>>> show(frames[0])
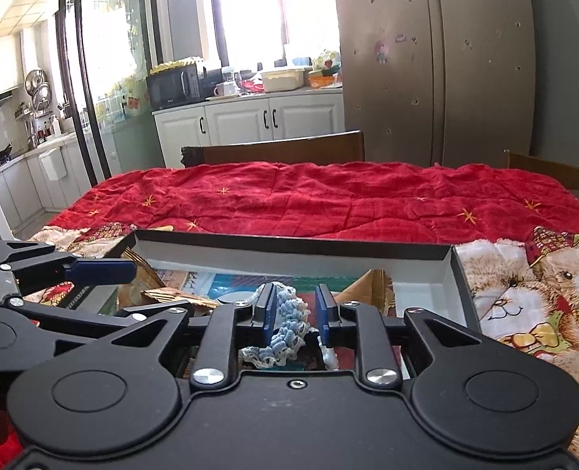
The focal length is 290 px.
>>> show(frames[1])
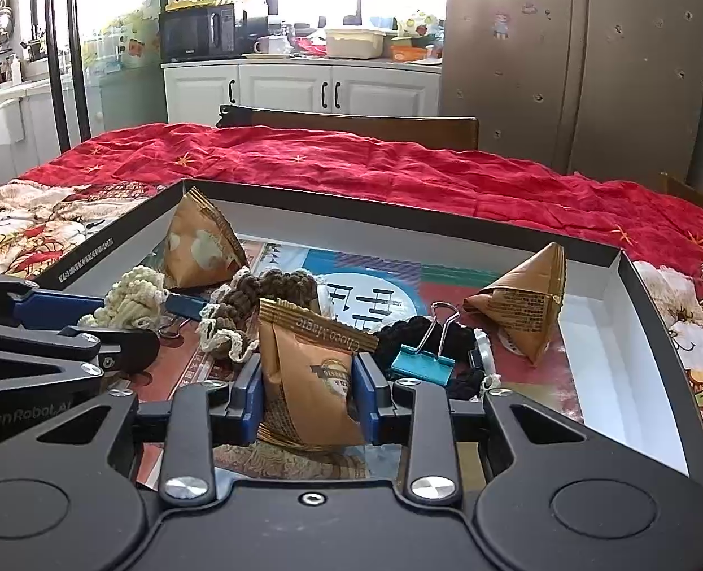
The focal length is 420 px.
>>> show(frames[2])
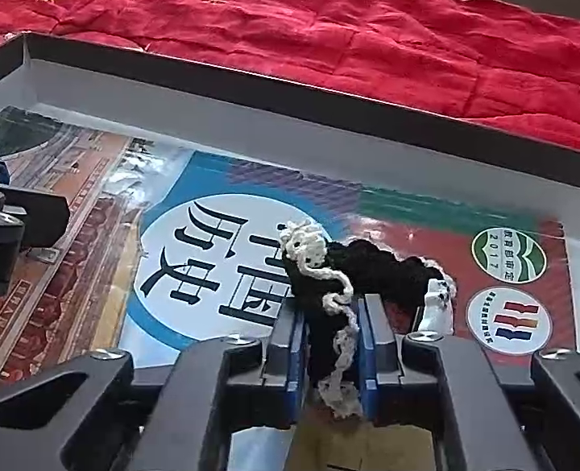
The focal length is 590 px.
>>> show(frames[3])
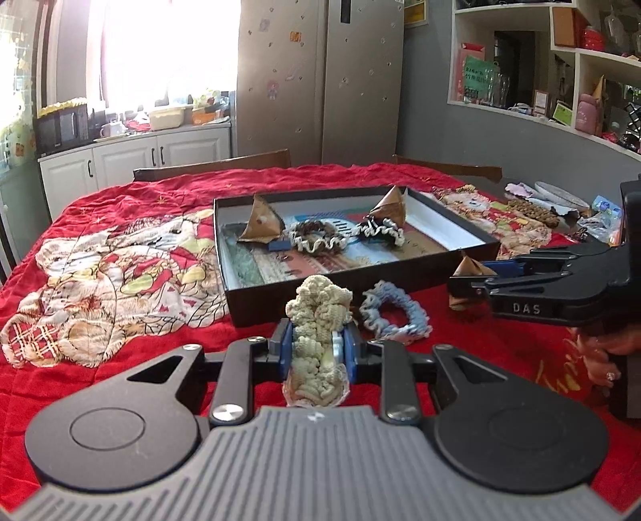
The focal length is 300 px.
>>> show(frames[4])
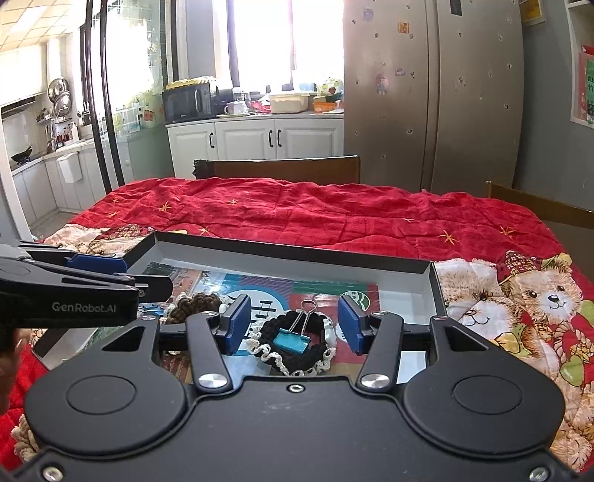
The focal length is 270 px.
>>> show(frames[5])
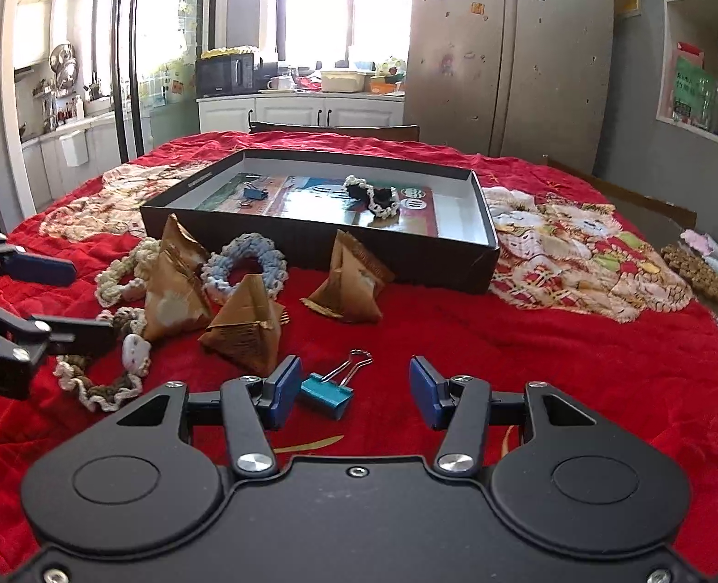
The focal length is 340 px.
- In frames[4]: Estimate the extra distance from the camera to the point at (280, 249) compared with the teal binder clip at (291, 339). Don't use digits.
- Eight centimetres.
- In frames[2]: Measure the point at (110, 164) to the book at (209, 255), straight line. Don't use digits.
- Seven centimetres.
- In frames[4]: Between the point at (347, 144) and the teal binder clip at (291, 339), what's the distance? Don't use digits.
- One hundred twenty centimetres.
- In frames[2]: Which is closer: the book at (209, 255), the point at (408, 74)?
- The book at (209, 255).
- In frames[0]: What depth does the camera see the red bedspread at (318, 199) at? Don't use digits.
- Thirty-eight centimetres.
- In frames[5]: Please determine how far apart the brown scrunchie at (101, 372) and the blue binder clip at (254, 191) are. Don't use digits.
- Twenty-seven centimetres.
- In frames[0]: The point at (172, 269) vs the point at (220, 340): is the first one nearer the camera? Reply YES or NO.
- NO.
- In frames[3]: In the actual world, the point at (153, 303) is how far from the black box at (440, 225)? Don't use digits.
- Thirty-nine centimetres.
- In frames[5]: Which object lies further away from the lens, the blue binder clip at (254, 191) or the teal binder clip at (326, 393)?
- The blue binder clip.
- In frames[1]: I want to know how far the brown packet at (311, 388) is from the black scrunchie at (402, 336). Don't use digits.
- Eight centimetres.
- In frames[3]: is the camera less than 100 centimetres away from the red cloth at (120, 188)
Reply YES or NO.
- YES.
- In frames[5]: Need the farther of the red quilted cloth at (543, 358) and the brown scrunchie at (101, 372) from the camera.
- The red quilted cloth.
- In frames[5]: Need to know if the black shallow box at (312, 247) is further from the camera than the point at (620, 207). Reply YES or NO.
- NO.
